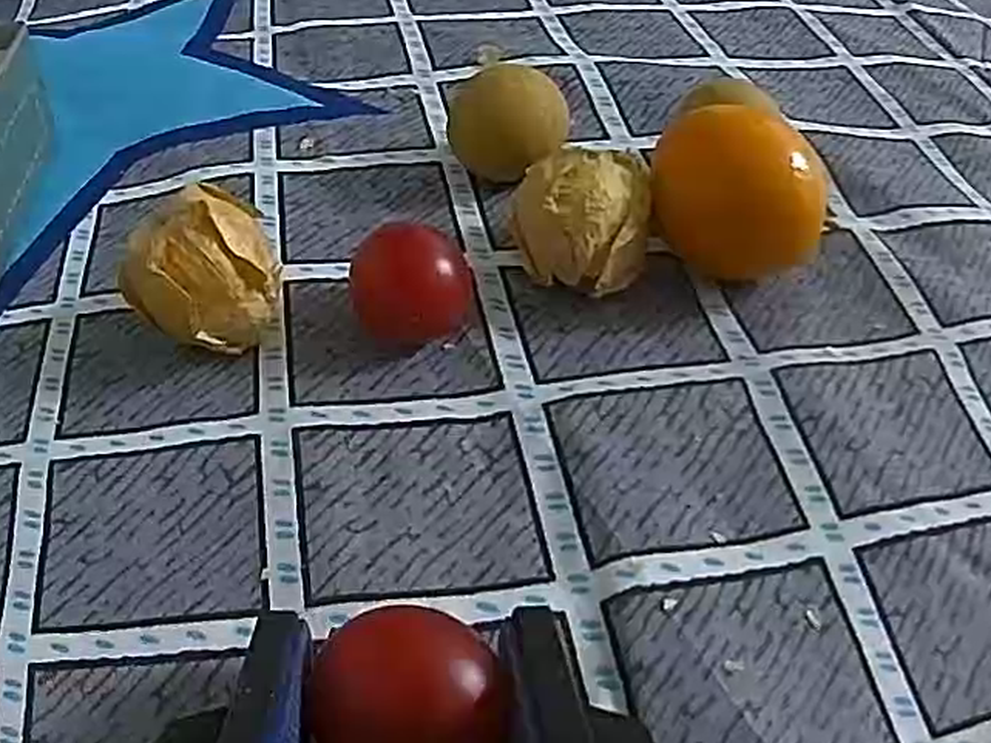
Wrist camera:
What's the range from the camera to the orange @ (737, 175)? Measure in millimeters.
About 164 millimetres
Edge to edge, how wide is the small red tomato @ (411, 288)? Measure in millimeters.
About 22 millimetres
Let me know the depth of the cherry tomato @ (411, 698). Measure in millimeters.
About 105 millimetres
What's the distance from my viewpoint to the small red tomato @ (411, 288)? Measure in millimeters.
About 163 millimetres
How long would a straight line from the cherry tomato @ (411, 698) to the small red tomato @ (411, 288) be? Measure in millimeters.
About 79 millimetres
